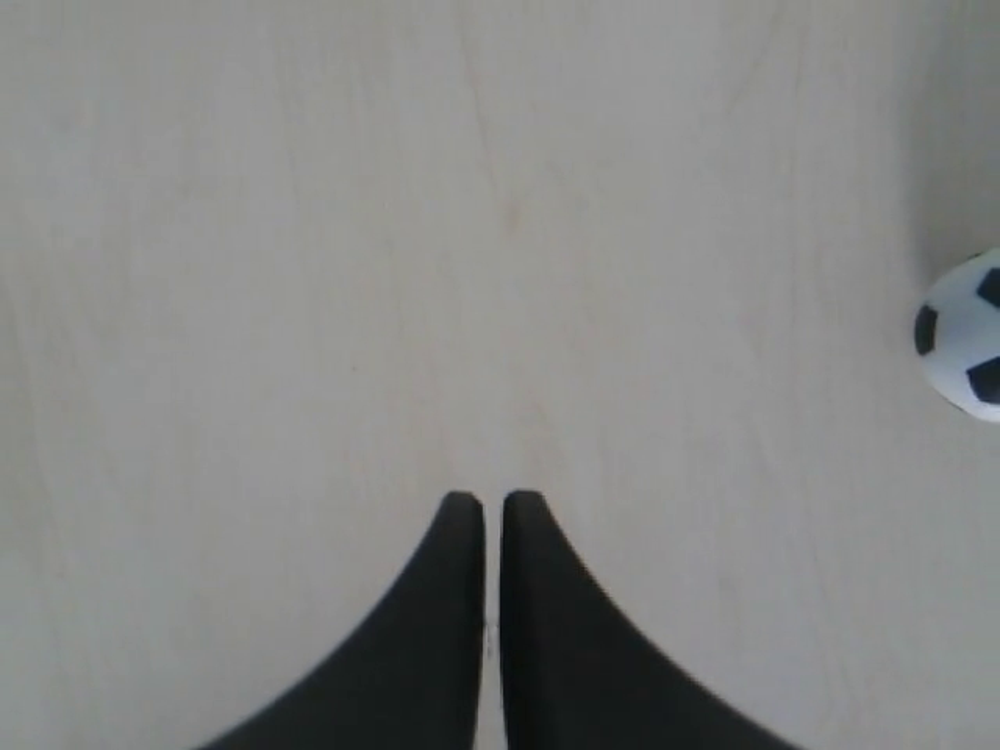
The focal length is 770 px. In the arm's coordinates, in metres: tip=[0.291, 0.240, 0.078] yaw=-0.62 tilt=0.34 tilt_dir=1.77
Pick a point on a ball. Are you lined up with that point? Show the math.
Ball: pixel (957, 332)
Spot straight below the gripper: (568, 427)
Offset right in the image ≈ 0.078 m
Offset up in the image ≈ 0.031 m
Image right, in the arm's axes = (cos(yaw), sin(yaw)) = (cos(-0.62), sin(-0.62)) = (0.814, -0.581)
Image up, in the arm's axes = (-sin(yaw), cos(yaw)) = (0.581, 0.814)
Move = offset right × image right + offset up × image up = 0.078 × (0.814, -0.581) + 0.031 × (0.581, 0.814) = (0.082, -0.020) m
Goal = tip + move = (0.291, 0.240) + (0.082, -0.020) = (0.373, 0.220) m
Distance to move = √(0.082² + (-0.020)²) = 0.084 m
Lined up (within 0.02 m)? 0.084 ≥ 0.02, so no
